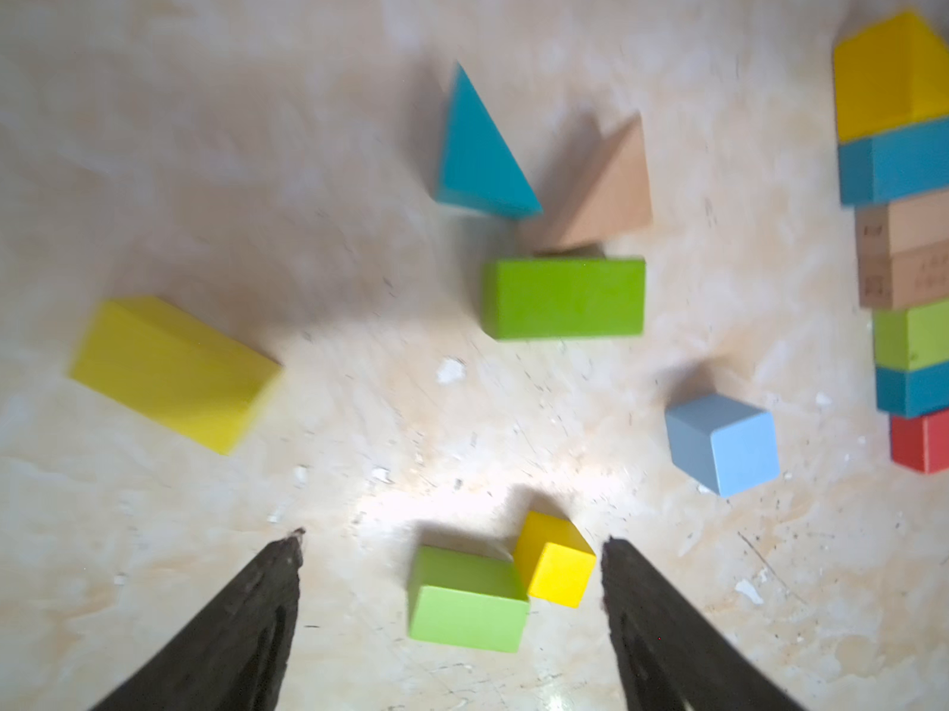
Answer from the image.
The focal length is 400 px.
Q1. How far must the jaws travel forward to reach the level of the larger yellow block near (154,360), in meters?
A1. 0.058 m

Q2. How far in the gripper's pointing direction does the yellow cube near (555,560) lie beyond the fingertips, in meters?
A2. 0.051 m

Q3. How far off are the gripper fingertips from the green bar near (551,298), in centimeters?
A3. 9.6 cm

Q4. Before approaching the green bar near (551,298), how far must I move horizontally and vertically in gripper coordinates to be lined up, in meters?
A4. right: 0.042 m, up: 0.032 m

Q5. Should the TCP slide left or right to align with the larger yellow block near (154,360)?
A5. left

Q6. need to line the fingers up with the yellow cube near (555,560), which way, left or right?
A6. right

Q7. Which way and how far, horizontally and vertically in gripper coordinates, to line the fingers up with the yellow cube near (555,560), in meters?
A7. right: 0.049 m, down: 0.070 m

